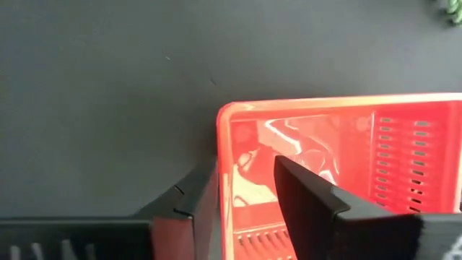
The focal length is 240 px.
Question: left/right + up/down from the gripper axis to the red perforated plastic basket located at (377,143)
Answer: 0.107 m to the right and 0.021 m down.

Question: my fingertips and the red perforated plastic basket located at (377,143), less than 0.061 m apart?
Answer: No.

